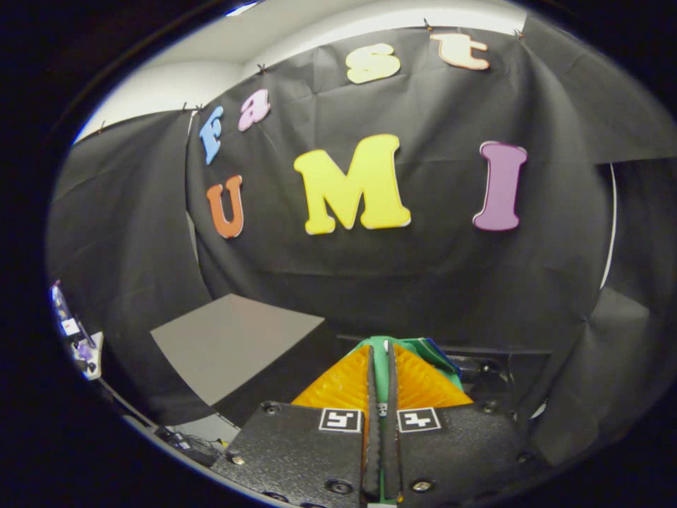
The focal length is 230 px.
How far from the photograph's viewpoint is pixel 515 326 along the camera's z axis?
1.624ft

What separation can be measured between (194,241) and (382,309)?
1.016 metres

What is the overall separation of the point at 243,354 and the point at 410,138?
65.8 centimetres

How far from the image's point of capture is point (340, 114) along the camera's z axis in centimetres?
56.2

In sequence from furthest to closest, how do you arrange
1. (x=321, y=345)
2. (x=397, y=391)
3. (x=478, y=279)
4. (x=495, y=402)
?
(x=478, y=279)
(x=321, y=345)
(x=397, y=391)
(x=495, y=402)

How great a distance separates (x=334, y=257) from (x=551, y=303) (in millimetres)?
695

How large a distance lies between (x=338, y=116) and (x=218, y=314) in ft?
2.278

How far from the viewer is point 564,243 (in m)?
0.366

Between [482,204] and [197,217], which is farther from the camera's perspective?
[197,217]

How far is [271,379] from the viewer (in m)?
0.310

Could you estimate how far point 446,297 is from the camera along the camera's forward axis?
59.2 centimetres

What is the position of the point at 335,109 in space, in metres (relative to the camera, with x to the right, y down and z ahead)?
(-0.039, -0.506, 0.565)

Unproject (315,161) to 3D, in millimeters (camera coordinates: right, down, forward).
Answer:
(-82, -318, 640)

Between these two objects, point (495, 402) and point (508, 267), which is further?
point (508, 267)

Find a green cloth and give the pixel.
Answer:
[422,348]

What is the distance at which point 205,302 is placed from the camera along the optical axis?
1.018 metres

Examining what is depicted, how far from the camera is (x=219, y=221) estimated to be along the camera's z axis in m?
0.978

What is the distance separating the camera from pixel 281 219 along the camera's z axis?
77.4 centimetres
